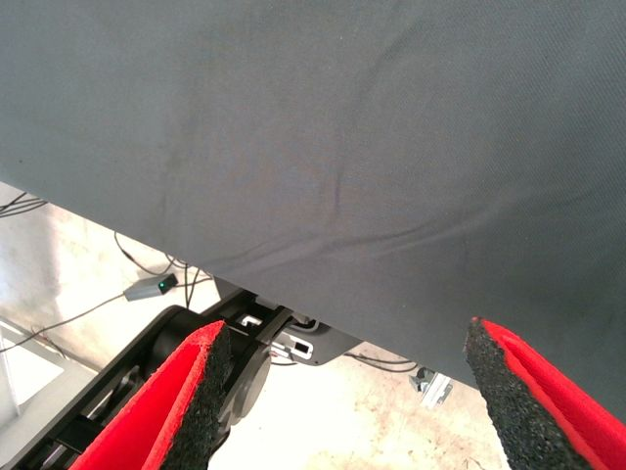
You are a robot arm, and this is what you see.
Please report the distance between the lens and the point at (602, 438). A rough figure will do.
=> around 6 centimeters
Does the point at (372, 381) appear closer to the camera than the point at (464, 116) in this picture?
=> no
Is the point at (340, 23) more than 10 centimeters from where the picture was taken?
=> yes
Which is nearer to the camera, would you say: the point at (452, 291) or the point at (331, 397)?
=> the point at (452, 291)
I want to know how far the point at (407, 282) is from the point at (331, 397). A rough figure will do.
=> around 143 centimeters
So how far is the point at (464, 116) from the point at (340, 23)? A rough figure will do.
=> around 7 centimeters
